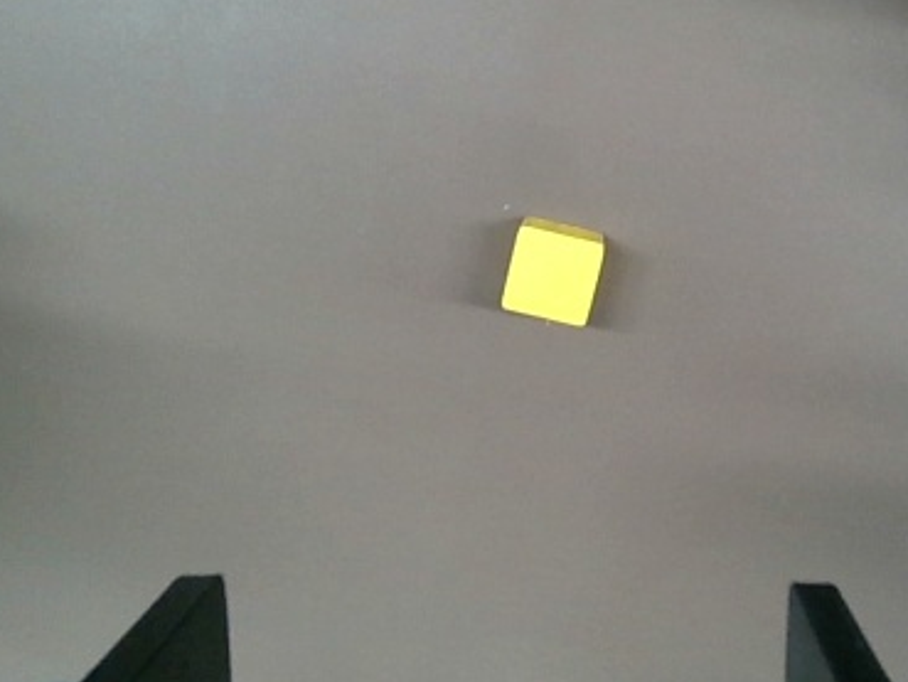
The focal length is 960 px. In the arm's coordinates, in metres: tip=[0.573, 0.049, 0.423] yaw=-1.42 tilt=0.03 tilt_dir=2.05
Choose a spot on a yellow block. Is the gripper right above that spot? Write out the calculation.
Yellow block: at (554, 269)
Spot straight below the gripper: (572, 282)
Gap right in the picture ≈ -0.010 m
Gap up in the picture ≈ 0.007 m
Picture right, in the arm's axes = (cos(yaw), sin(yaw)) = (cos(-1.42), sin(-1.42)) = (0.150, -0.989)
Picture up, in the arm's axes = (-sin(yaw), cos(yaw)) = (0.989, 0.150)
Move = gap right * picture right + gap up * picture up = -0.010 * (0.150, -0.989) + 0.007 * (0.989, 0.150) = (0.005, 0.011) m
Target = tip + move = (0.573, 0.049) + (0.005, 0.011) = (0.578, 0.060) m
Length of the move = sqrt(0.005^2 + 0.011^2) = 0.012 m
Lined up (within 0.02 m)? 0.012 < 0.02, so yes
